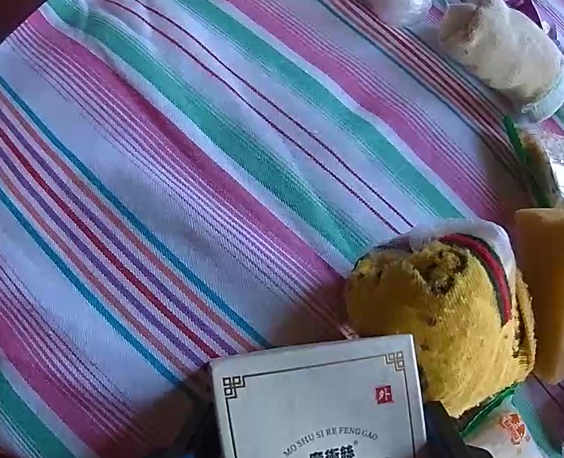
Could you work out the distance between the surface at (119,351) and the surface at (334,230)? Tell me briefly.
From the surface at (119,351) to the surface at (334,230) it is 91 mm.
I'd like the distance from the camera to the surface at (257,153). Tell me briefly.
The surface at (257,153) is at a depth of 164 mm.
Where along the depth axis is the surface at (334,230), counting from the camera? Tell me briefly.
The distance from the camera to the surface at (334,230) is 157 mm.
